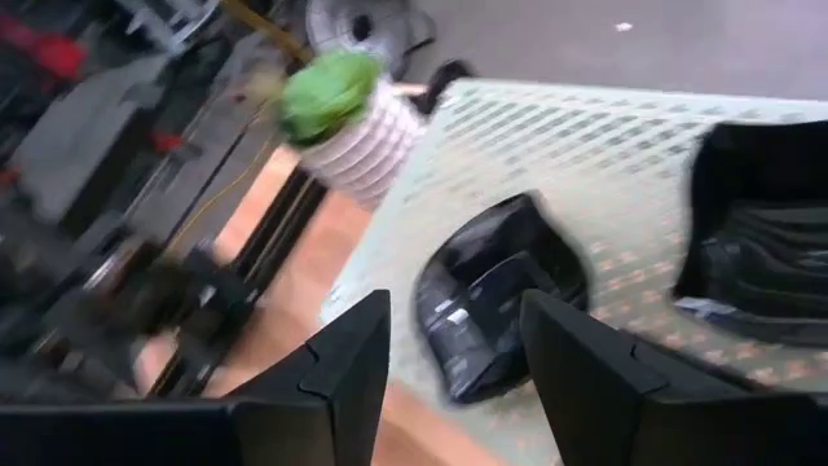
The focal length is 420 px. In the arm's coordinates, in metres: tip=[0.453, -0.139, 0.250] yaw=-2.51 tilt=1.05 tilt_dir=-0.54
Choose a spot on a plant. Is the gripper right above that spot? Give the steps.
Plant: at (339, 114)
Where the gripper would land: (587, 387)
Gap right in the image ≈ -0.167 m
Gap up in the image ≈ 0.261 m
Image right, in the arm's axes = (cos(yaw), sin(yaw)) = (cos(-2.51), sin(-2.51)) = (-0.807, -0.590)
Image up, in the arm's axes = (-sin(yaw), cos(yaw)) = (0.590, -0.807)
Move = gap right · image right + gap up · image up = -0.167 · (-0.807, -0.590) + 0.261 · (0.590, -0.807) = (0.289, -0.112) m
New position = tip + move = (0.453, -0.139) + (0.289, -0.112) = (0.742, -0.251) m
Length of the move = √(0.289² + (-0.112)²) = 0.310 m
Lined up (within 0.02 m)? 0.310 ≥ 0.02, so no
